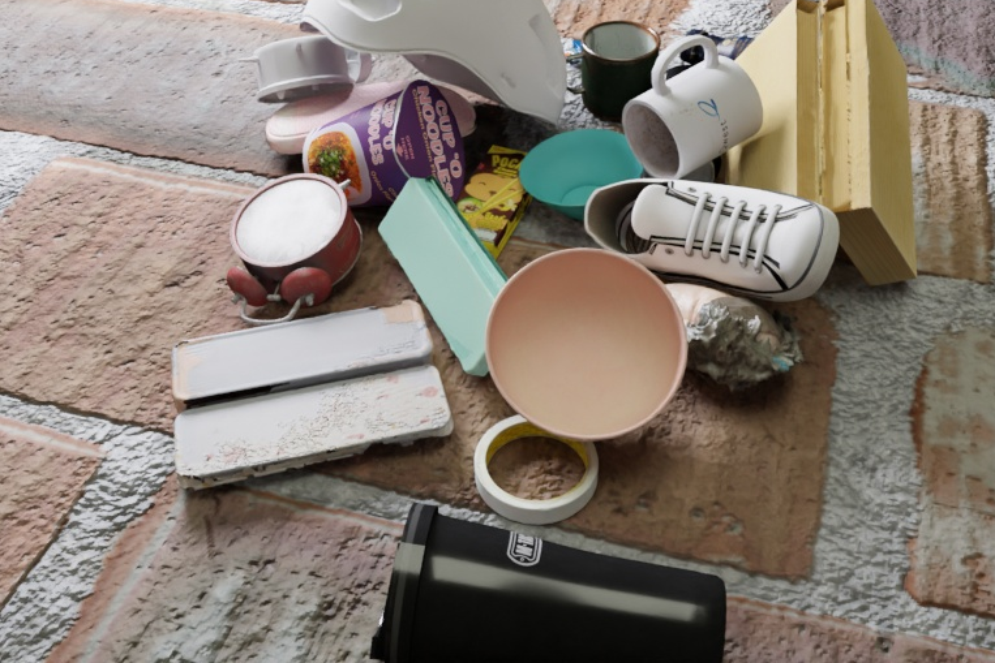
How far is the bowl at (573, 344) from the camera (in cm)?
92.5
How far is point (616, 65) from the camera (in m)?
1.252
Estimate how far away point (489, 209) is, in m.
1.154
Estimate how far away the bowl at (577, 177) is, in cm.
116.2
